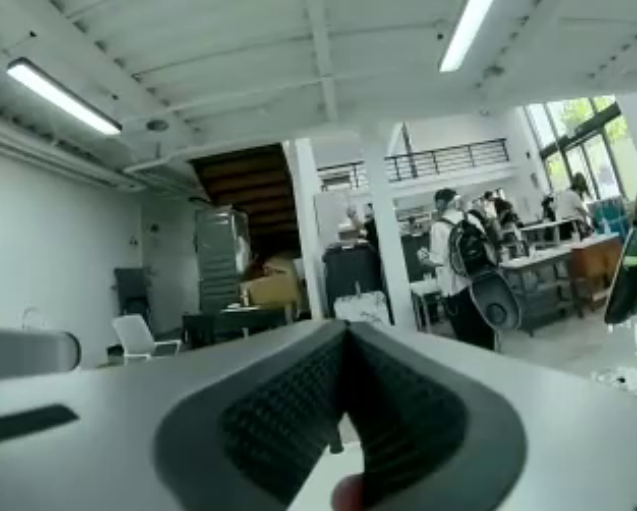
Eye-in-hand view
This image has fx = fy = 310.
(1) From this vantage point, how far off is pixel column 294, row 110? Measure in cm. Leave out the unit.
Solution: 305.7
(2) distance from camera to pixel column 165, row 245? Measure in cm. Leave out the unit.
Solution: 461.7
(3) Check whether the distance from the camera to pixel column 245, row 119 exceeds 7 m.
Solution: nope
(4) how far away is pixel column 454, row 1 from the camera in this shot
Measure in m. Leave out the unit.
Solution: 1.547
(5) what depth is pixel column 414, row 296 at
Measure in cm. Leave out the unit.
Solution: 306.1
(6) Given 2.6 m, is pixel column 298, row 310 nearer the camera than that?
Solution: nope
